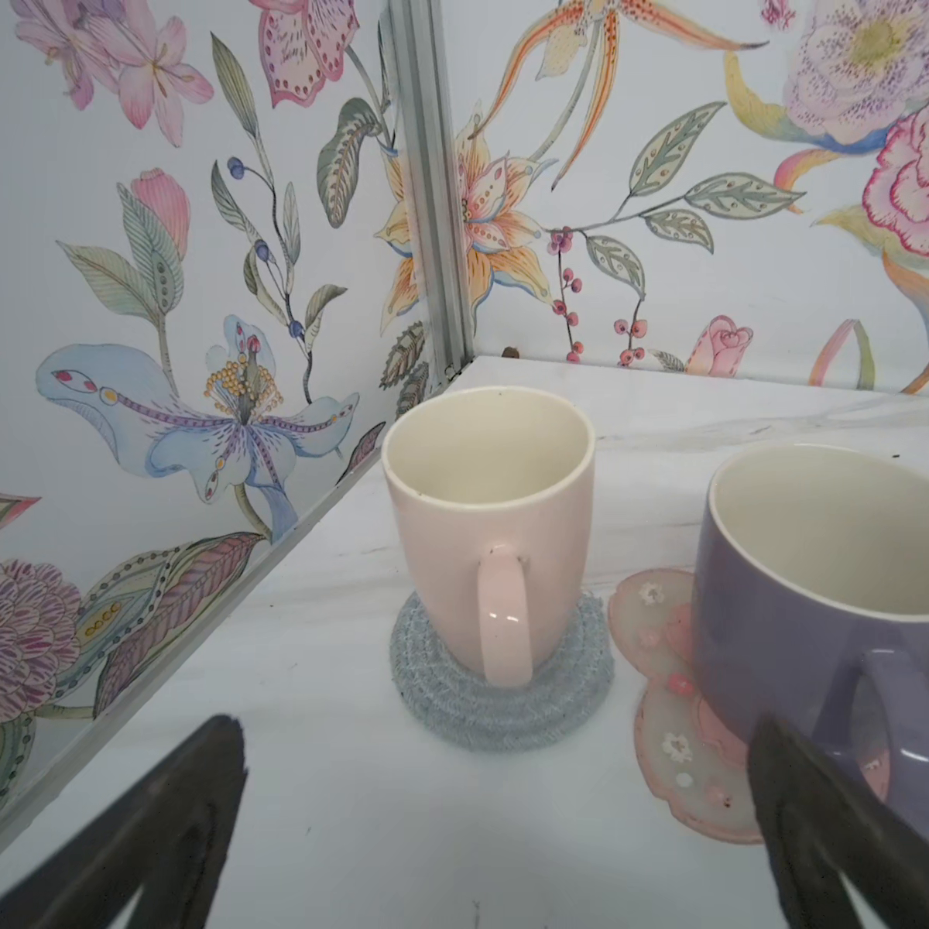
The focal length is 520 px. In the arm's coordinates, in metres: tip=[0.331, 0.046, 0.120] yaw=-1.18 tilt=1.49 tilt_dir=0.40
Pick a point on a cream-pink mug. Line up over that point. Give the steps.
Cream-pink mug: pixel (488, 515)
Where the gripper would land: below the image
Gap right in the image ≈ -0.002 m
Gap up in the image ≈ 0.077 m
Image right, in the arm's axes = (cos(yaw), sin(yaw)) = (cos(-1.18), sin(-1.18)) = (0.381, -0.925)
Image up, in the arm's axes = (-sin(yaw), cos(yaw)) = (0.925, 0.381)
Move = gap right × image right + gap up × image up = -0.002 × (0.381, -0.925) + 0.077 × (0.925, 0.381) = (0.070, 0.031) m
New position = tip + move = (0.331, 0.046) + (0.070, 0.031) = (0.401, 0.077) m
Length of the move = √(0.070² + 0.031²) = 0.077 m
Lined up before the move (within 0.02 m)? 0.077 ≥ 0.02, so no
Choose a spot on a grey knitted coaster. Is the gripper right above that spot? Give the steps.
Grey knitted coaster: pixel (500, 717)
Where the gripper would land: below the image
Gap right in the image ≈ -0.005 m
Gap up in the image ≈ 0.080 m
Image right, in the arm's axes = (cos(yaw), sin(yaw)) = (cos(-1.18), sin(-1.18)) = (0.381, -0.925)
Image up, in the arm's axes = (-sin(yaw), cos(yaw)) = (0.925, 0.381)
Move = gap right × image right + gap up × image up = -0.005 × (0.381, -0.925) + 0.080 × (0.925, 0.381) = (0.072, 0.035) m
New position = tip + move = (0.331, 0.046) + (0.072, 0.035) = (0.403, 0.081) m
Length of the move = √(0.072² + 0.035²) = 0.080 m
Lined up (within 0.02 m)? 0.080 ≥ 0.02, so no
